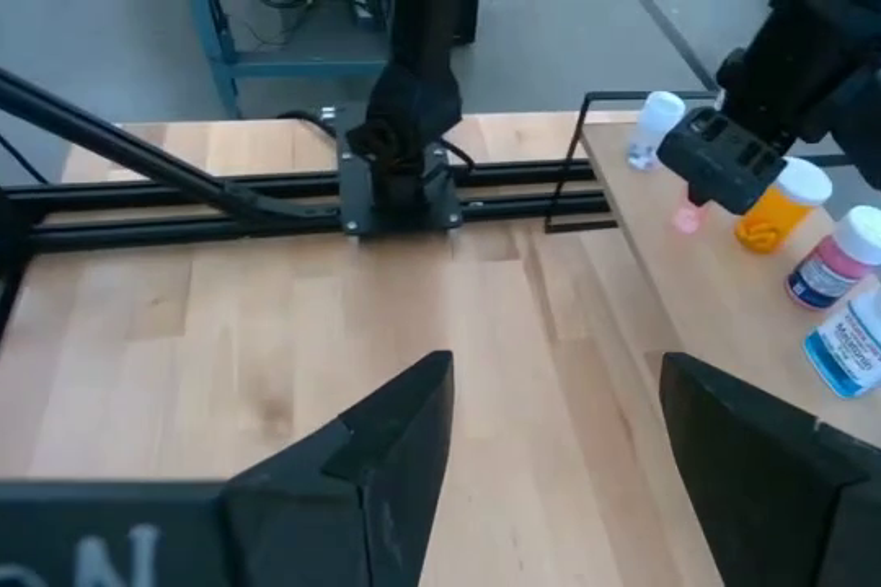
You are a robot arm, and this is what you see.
If the photo were rotated 180 degrees, would the small white bottle @ (x=663, y=111) be to the left or right of the white cap @ (x=867, y=235)?
A) left B) right
Answer: B) right
Would moving the small white bottle @ (x=663, y=111) a bit to the left, as the camera sees it, bring it sideways closer to the white cap @ (x=867, y=235)?
A) yes B) no
Answer: B) no
If y increases upward from the bottom of the image, is the y of the white cap @ (x=867, y=235) minus the y of the small white bottle @ (x=663, y=111) positive or negative?
A) negative B) positive
Answer: A) negative
